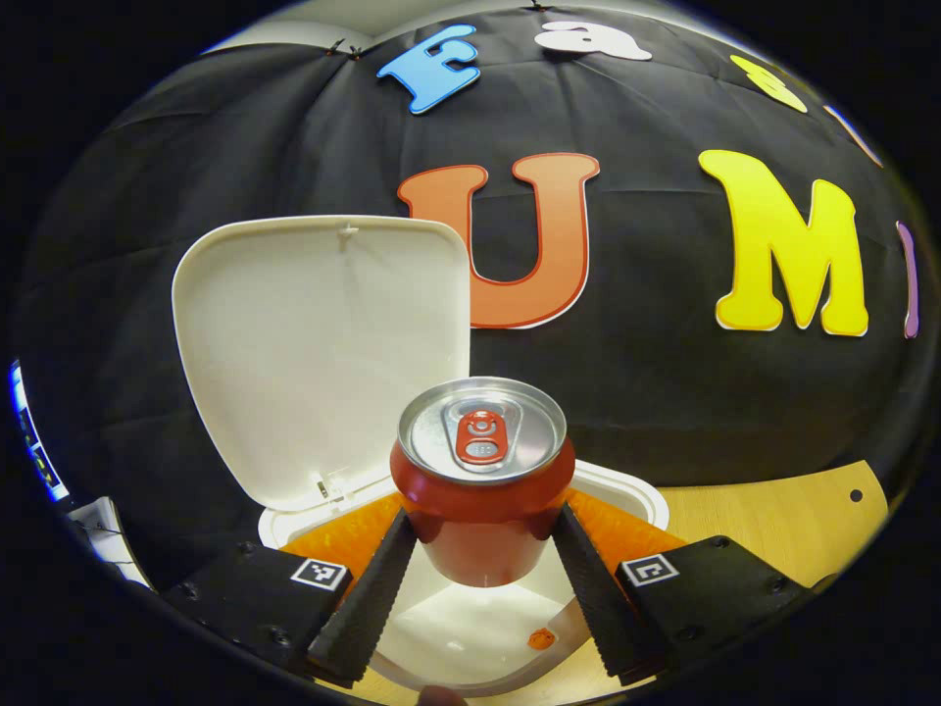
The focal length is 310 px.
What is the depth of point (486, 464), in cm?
8.9
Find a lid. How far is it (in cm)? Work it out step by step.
Location: (480, 429)
Edge pixels: (398, 430), (565, 430)
Size in pixels = 565 - 398 = 167 px
Real size ≈ 5.4 cm
Distance = focal length · real size / size in pixels = 310 · 5.4 / 167 = 10.0 cm
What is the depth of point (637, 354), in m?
0.39
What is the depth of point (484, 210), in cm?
40.2
